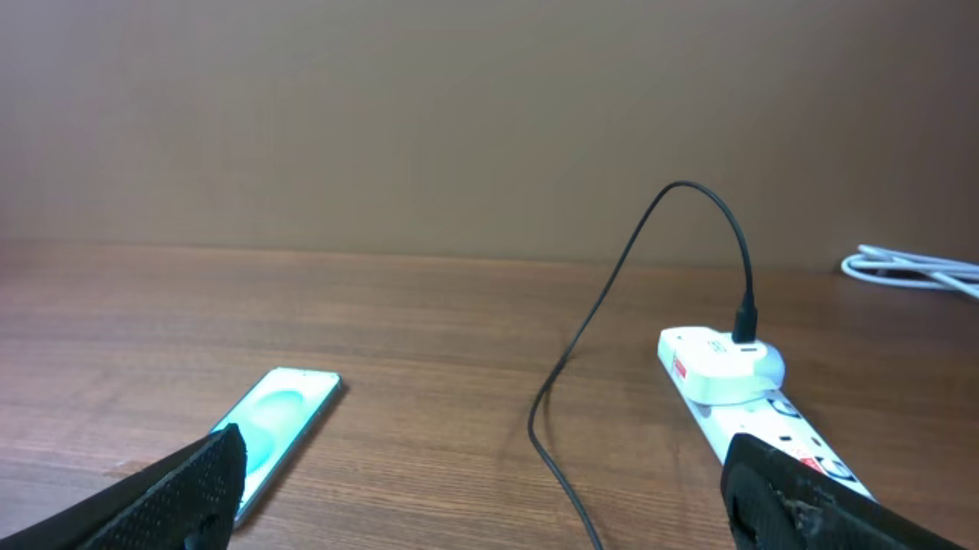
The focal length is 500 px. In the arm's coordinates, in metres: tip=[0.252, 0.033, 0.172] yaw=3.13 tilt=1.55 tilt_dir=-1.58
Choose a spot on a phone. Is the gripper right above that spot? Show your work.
Phone: pixel (280, 407)
Spot straight below the gripper: below the picture
Error right in the picture ~ -0.163 m
Error up in the picture ~ 0.227 m
Picture right, in the arm's axes = (cos(yaw), sin(yaw)) = (cos(3.13), sin(3.13)) = (-1.000, 0.012)
Picture up, in the arm's axes = (-sin(yaw), cos(yaw)) = (-0.012, -1.000)
Move = error right * picture right + error up * picture up = -0.163 * (-1.000, 0.012) + 0.227 * (-0.012, -1.000) = (0.160, -0.229) m
Target = tip + move = (0.252, 0.033) + (0.160, -0.229) = (0.412, -0.196) m
Distance to move = sqrt(0.160**2 + (-0.229)**2) = 0.279 m
Lined up (within 0.02 m)? 0.279 >= 0.02, so no
